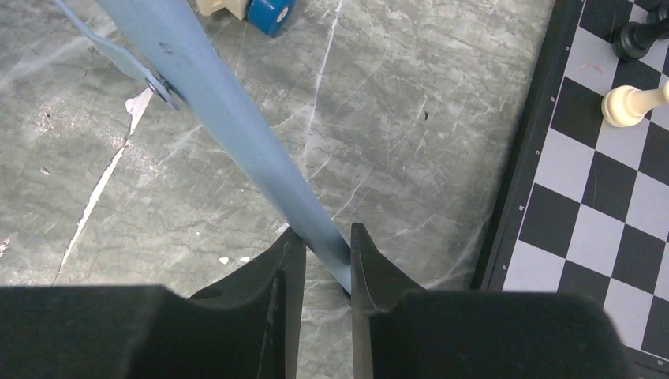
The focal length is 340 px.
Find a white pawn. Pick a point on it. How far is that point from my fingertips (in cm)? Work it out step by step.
Where the fingertips would meet: pixel (327, 231), depth ~ 14.9 cm
White pawn: pixel (630, 103), depth ~ 20.6 cm
Forward = object depth - fingertip depth = 20.6 - 14.9 = 5.7 cm
Right of the fingertips ~ 18.2 cm
Down from the fingertips ~ -7.0 cm
Total distance = sqrt(forward**2 + right**2 + down**2) = sqrt(5.7**2 + 18.2**2 + (-7.0)**2) = 20.3 cm
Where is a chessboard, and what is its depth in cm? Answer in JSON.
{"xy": [584, 197], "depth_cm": 20.9}
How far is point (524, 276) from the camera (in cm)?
19.6
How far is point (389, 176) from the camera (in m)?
0.203
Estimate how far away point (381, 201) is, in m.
0.201
